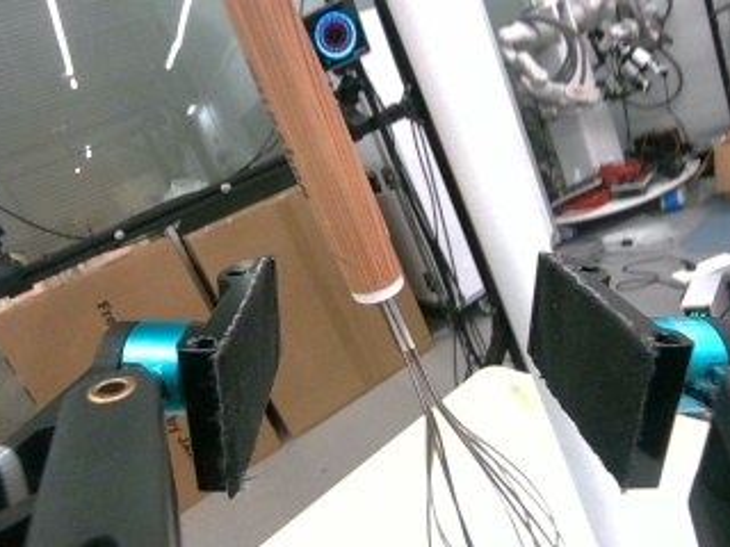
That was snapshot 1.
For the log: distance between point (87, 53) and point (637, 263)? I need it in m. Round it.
2.8

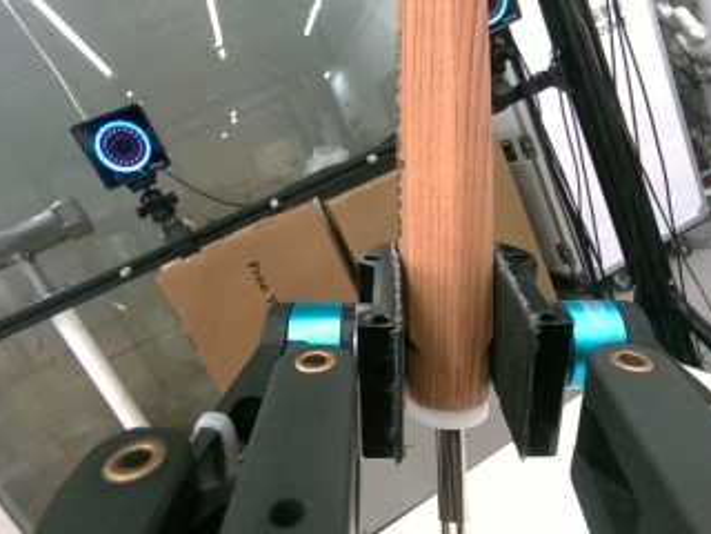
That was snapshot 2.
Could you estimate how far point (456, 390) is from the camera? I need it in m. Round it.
0.1

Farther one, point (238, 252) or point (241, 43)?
point (241, 43)

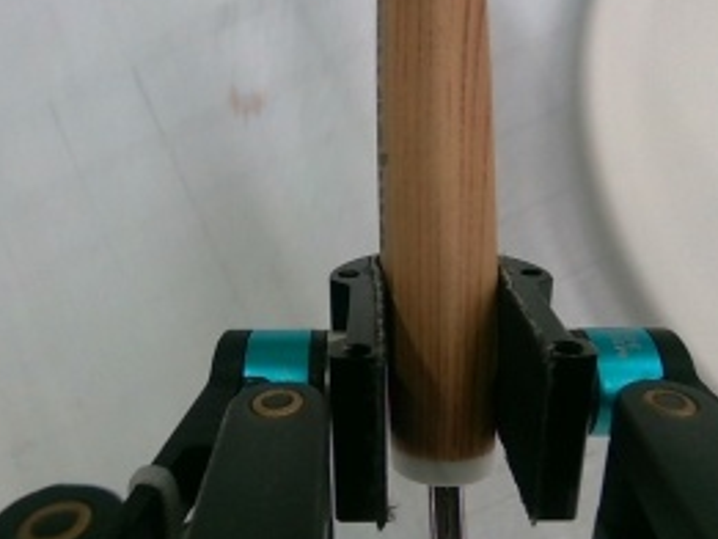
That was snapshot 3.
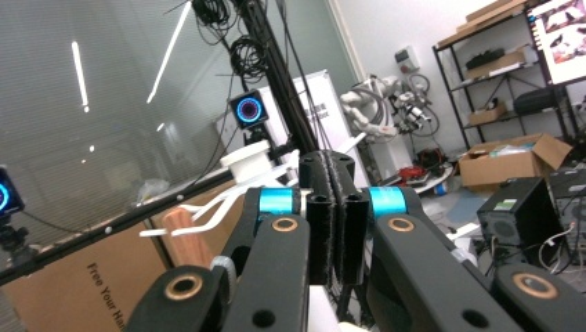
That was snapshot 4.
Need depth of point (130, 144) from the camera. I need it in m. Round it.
2.5

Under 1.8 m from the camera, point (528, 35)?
no

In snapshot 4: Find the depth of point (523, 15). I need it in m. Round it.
2.4

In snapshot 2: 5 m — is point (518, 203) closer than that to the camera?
yes

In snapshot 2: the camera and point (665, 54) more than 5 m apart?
no

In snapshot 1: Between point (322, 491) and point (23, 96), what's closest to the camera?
point (322, 491)

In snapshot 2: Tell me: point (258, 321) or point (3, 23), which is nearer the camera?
point (258, 321)

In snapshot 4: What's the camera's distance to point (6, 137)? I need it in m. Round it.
2.1

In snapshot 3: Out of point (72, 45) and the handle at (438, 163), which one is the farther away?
point (72, 45)

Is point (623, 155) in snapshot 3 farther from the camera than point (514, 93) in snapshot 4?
no

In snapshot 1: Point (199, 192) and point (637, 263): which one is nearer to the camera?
point (199, 192)

